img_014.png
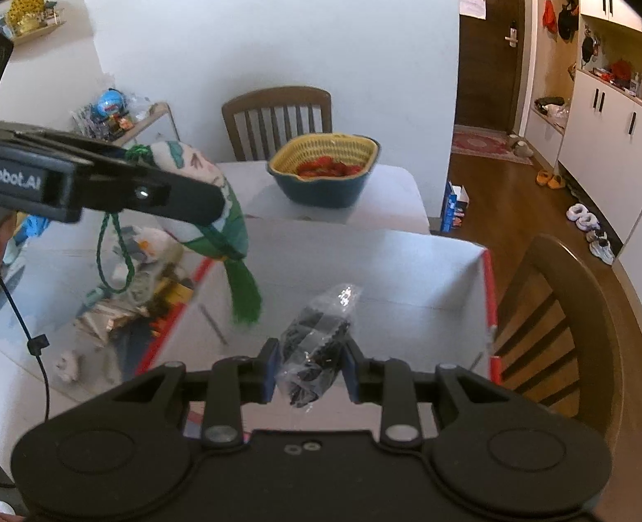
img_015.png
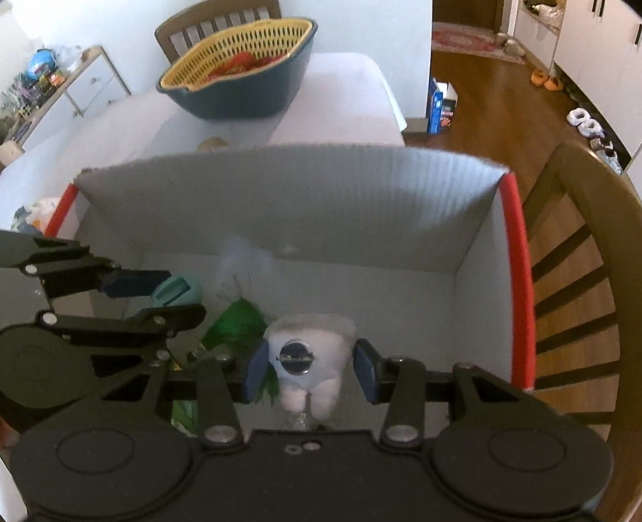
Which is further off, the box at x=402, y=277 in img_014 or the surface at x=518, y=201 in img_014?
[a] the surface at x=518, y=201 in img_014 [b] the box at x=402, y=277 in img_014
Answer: a
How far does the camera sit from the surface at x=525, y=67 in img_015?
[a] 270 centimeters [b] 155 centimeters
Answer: b
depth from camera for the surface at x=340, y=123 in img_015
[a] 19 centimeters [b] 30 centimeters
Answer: b
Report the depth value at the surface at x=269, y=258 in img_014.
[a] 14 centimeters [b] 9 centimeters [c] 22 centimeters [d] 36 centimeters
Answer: d
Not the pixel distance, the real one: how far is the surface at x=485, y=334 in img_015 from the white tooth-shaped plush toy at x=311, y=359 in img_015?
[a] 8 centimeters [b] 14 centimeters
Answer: a
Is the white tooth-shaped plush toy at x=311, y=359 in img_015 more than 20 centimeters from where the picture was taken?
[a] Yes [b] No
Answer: b
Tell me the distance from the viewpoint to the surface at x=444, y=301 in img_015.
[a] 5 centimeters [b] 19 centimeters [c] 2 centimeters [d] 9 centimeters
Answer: b
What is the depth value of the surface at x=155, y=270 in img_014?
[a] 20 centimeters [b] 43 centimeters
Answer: b
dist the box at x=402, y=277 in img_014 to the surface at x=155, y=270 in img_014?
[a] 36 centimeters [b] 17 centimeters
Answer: a
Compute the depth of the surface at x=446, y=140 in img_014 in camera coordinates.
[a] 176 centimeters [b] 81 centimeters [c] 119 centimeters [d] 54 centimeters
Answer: c
